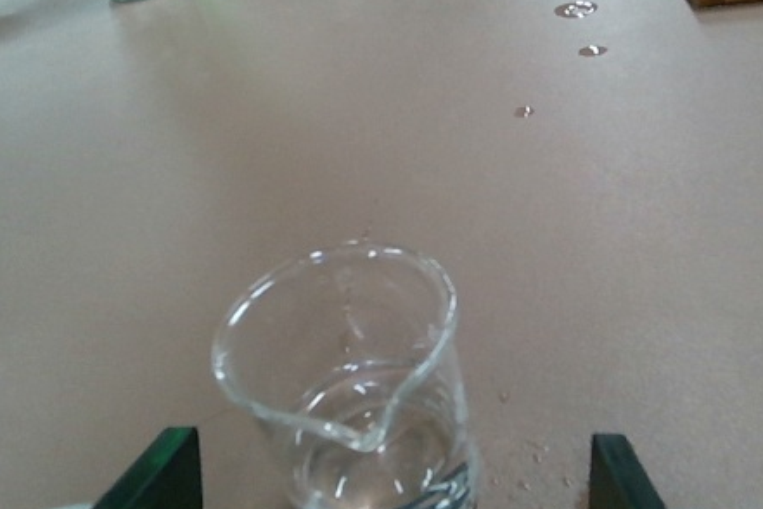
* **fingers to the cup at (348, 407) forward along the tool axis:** 19 mm.
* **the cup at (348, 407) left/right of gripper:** Left.
